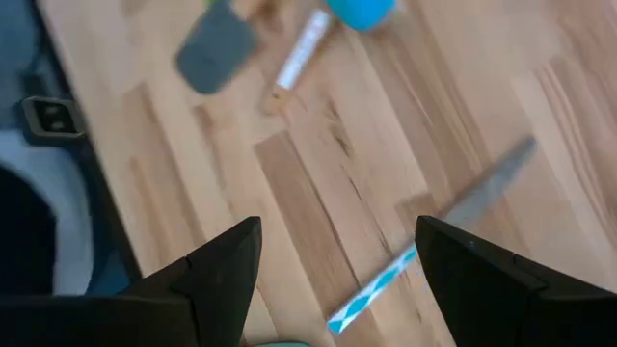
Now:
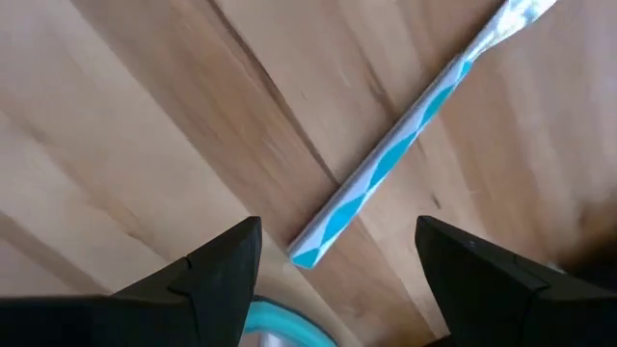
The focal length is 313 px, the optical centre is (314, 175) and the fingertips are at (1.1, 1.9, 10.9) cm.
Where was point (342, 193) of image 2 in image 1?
[360, 292]
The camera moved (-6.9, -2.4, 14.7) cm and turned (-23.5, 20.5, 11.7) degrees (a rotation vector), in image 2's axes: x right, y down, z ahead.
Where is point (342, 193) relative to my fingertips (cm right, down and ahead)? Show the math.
Match in image 1: (360, 292)
Lens distortion: small
Corrected for the turn = (360, 292) rotated by (23.5, -20.5, -11.7) degrees = (255, 159)
Shift in x = 255 - 342 = -87 px
Pixels from centre = 255 - 314 = -59 px
Depth = (focal length * move right - pixels from centre * move ahead) / shift = (313 * (-6.9) - (-59) * 14.7) / (-87) = (-2159.7 - (-867.3)) / (-87) = -1292.4 / (-87) = 14.9 cm
Right of the camera = (x - centre x) * depth / focal length = (342 - 314) * 14.9 / 313 = 1.3 cm
Down from the camera = (y - centre y) * depth / focal length = (193 - 175) * 14.9 / 313 = 0.9 cm
From the fingertips = (right, down, depth) - fingertips = (1.3, 0.9, 14.9) - (1.1, 1.9, 10.9) = (0.2, -1.0, 4.0) cm
Between the fingers? no
